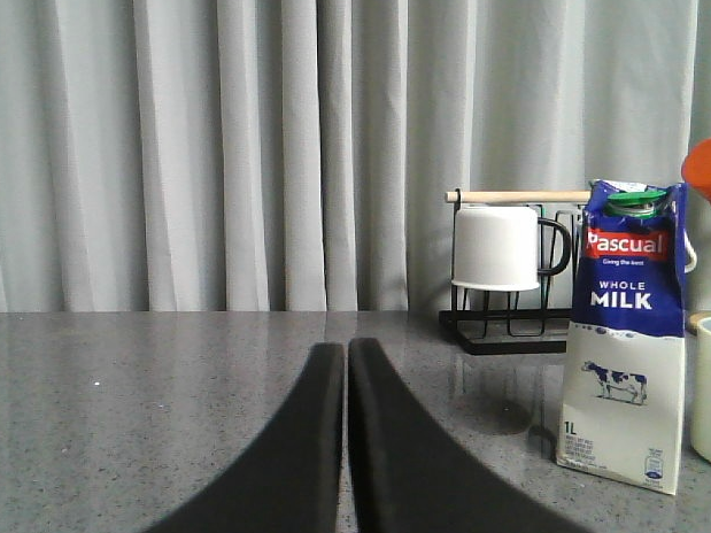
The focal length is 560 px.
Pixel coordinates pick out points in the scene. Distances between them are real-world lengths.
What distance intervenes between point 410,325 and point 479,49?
38.5 centimetres

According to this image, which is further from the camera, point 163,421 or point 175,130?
point 175,130

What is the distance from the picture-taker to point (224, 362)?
1.959 feet

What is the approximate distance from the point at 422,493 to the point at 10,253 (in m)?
0.855

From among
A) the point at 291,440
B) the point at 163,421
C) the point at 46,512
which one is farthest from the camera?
the point at 163,421

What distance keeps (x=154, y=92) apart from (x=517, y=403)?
56.9 cm

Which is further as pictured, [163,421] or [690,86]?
[690,86]

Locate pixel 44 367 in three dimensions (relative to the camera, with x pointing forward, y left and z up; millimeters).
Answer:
(584, 317, -102)

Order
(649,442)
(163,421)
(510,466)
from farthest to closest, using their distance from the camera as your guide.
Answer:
(163,421) → (510,466) → (649,442)

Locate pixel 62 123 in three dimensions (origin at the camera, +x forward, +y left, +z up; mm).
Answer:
(726, 378, 185)

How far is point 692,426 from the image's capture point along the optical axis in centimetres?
44.0

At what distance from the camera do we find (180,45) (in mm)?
738

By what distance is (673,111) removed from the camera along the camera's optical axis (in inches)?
29.32

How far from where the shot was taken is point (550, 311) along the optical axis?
767 millimetres

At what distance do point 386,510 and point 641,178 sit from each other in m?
0.827

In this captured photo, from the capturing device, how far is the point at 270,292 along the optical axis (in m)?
0.806

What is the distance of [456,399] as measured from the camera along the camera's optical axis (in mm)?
520

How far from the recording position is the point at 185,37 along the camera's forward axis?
2.430ft

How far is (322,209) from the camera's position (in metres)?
0.781

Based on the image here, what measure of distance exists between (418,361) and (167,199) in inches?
15.53

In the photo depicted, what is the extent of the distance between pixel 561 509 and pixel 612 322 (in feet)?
0.400

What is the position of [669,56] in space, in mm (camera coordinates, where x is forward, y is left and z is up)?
(728, -409, 273)

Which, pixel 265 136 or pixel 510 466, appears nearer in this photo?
pixel 510 466
